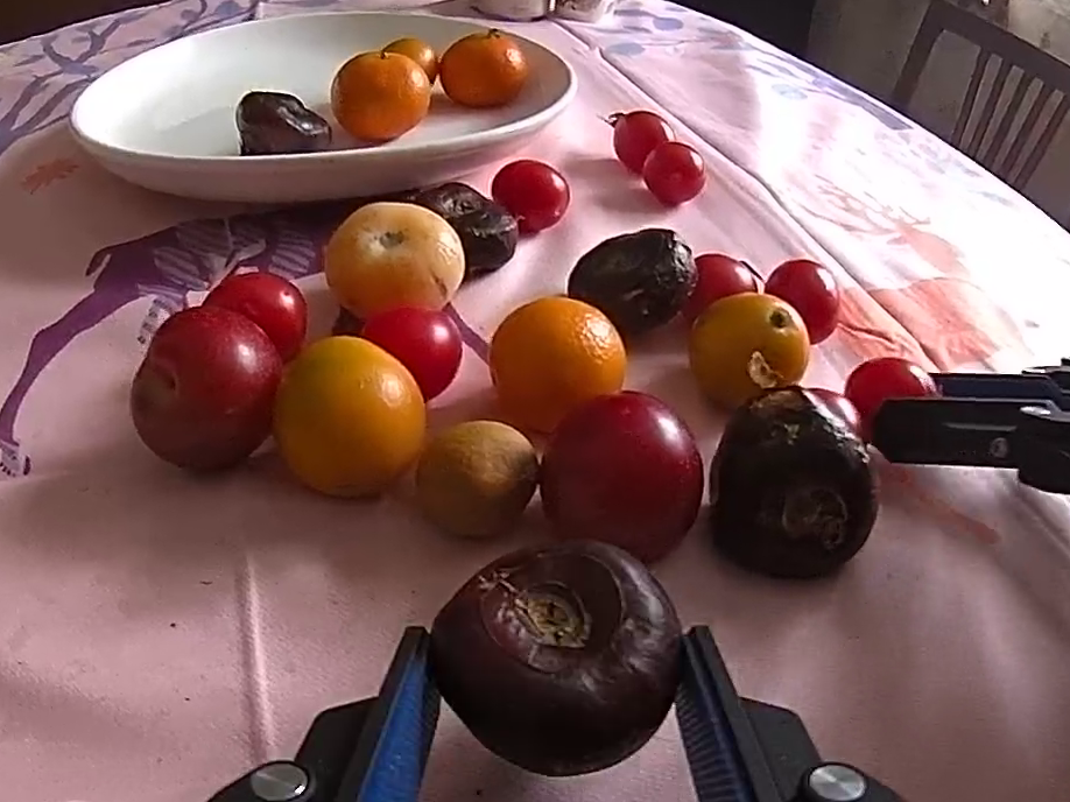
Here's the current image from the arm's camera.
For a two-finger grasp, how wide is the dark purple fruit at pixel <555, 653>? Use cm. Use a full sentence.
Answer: From the image, the width of the dark purple fruit at pixel <555, 653> is estimated at 3.9 cm.
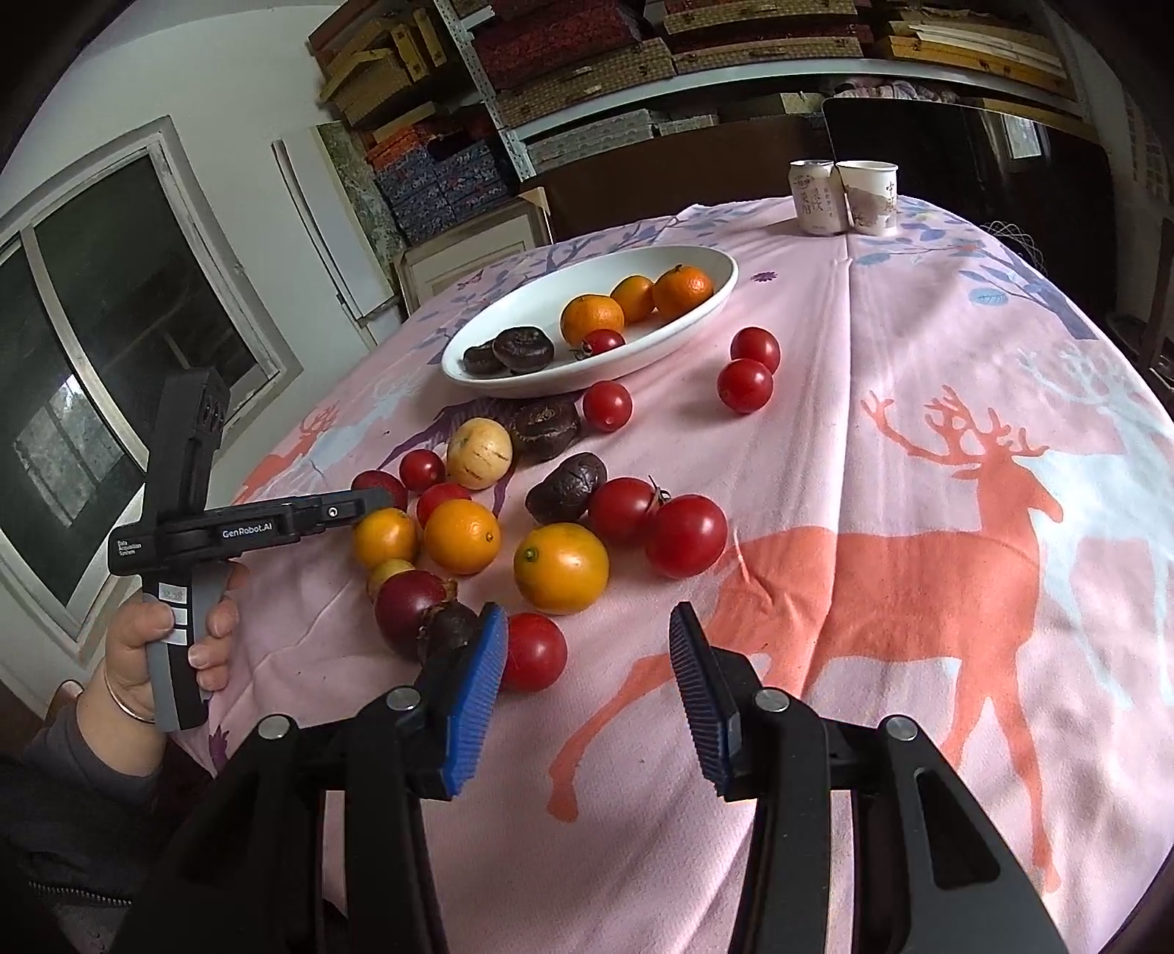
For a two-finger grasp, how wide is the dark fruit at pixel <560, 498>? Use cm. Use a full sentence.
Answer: From the image, the width of the dark fruit at pixel <560, 498> is estimated at 2.3 cm.
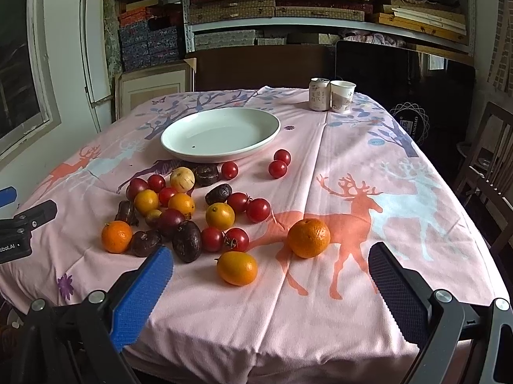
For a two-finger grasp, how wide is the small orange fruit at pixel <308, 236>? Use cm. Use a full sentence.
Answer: From the image, the width of the small orange fruit at pixel <308, 236> is estimated at 4.6 cm.
